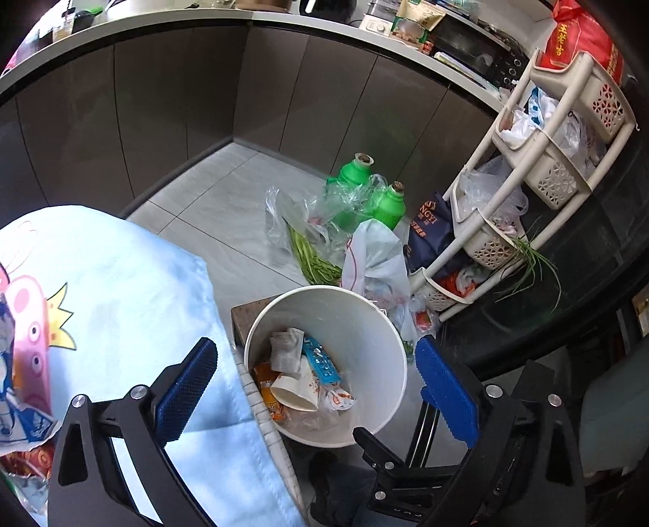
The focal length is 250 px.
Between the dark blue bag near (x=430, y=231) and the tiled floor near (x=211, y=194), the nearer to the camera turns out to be the dark blue bag.
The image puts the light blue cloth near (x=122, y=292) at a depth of 146mm.
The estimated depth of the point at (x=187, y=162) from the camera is 1003mm.
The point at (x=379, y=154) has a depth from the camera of 1017mm.
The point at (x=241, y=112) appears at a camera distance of 1082mm.
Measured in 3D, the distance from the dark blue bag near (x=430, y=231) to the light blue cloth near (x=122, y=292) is 845mm.
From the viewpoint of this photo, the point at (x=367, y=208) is 768mm away.
